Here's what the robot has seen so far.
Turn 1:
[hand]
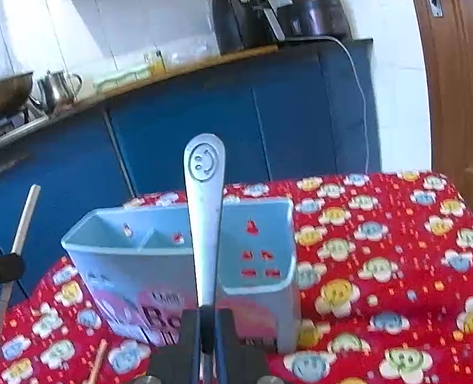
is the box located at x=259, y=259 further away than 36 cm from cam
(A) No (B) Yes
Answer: A
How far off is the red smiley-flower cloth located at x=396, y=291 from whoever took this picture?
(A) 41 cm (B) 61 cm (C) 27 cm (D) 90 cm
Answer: C
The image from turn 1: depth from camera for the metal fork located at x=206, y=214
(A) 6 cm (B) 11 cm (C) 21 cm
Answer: B
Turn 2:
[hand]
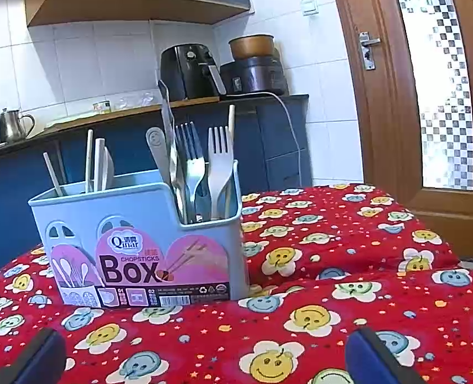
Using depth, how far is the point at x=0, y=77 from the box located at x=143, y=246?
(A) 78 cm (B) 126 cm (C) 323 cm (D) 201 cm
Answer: B
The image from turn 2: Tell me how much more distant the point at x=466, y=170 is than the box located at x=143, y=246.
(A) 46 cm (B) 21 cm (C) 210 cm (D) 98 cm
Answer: D
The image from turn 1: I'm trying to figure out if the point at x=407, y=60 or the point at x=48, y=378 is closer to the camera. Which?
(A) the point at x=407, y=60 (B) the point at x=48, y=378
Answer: B
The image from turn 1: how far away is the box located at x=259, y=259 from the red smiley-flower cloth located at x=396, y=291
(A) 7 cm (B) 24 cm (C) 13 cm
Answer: C
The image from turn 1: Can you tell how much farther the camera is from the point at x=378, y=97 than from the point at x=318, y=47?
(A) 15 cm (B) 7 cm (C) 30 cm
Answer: C
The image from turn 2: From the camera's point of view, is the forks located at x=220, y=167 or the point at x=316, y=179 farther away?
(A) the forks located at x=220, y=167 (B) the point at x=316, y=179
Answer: B
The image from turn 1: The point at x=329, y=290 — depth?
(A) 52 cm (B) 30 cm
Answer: B
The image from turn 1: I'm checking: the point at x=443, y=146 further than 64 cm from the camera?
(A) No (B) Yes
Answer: B
